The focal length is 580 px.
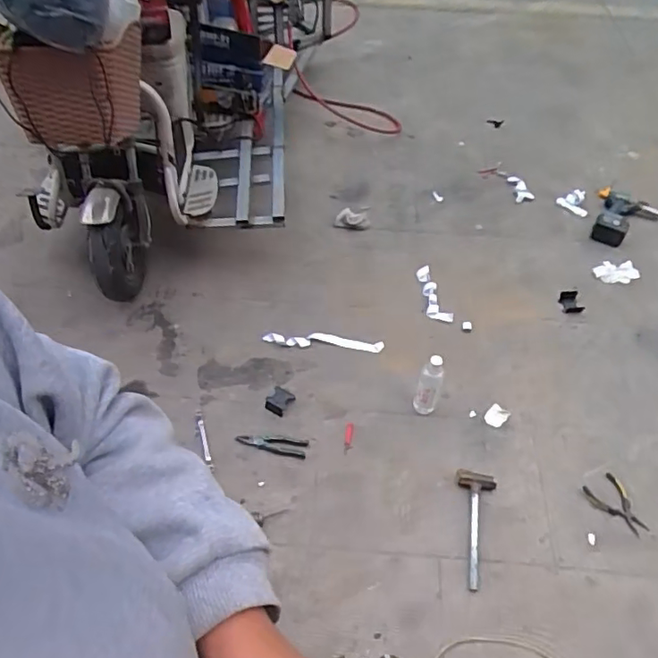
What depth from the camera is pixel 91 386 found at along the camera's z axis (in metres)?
0.374

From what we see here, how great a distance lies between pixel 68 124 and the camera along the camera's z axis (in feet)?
4.317

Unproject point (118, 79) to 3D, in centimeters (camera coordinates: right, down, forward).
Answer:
(-47.9, -56.8, 132.0)

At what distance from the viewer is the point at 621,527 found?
1406 millimetres

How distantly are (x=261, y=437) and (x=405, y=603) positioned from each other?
52.9 centimetres

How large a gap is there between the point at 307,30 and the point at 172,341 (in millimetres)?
1393

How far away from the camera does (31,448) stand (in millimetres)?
270

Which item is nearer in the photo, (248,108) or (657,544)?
(657,544)

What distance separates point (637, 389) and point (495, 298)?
483 millimetres

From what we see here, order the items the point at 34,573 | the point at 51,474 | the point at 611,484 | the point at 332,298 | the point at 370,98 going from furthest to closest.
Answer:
the point at 370,98
the point at 332,298
the point at 611,484
the point at 51,474
the point at 34,573

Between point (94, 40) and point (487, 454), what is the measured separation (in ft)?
4.298

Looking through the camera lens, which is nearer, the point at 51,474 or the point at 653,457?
the point at 51,474

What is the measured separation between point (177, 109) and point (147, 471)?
1.641m

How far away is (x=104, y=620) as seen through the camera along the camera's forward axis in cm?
24.7

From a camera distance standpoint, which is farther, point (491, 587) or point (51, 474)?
point (491, 587)

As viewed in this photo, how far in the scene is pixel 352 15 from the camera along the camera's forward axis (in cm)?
255.4

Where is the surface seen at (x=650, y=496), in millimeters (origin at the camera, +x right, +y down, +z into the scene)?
(803, 419, 1451)

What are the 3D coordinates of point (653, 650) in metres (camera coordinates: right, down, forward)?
(0.694, 0.687, 1.240)

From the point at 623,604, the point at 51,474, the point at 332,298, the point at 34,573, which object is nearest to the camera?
the point at 34,573

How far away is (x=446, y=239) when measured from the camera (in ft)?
6.360

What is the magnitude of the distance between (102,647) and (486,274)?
5.732 feet

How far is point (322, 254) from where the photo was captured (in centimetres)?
196.3

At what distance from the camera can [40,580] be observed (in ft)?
0.752
